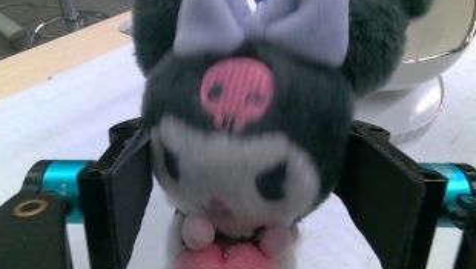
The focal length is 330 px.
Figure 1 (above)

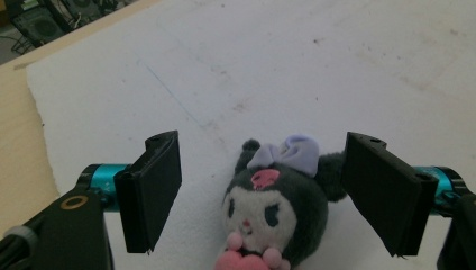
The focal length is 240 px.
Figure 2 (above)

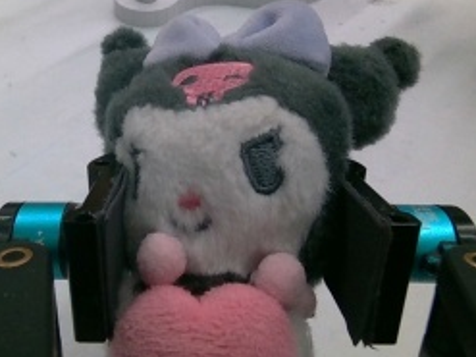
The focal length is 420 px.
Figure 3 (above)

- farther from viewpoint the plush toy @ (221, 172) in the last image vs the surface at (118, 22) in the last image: surface at (118, 22) in the last image
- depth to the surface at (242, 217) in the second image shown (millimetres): 137
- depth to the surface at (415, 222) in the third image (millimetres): 77
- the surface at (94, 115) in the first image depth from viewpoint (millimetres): 256
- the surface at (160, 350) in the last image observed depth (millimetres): 66
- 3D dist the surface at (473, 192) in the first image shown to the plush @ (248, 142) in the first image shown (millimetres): 52
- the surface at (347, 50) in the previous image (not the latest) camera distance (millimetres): 269
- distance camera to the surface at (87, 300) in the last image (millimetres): 72
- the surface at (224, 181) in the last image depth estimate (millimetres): 78
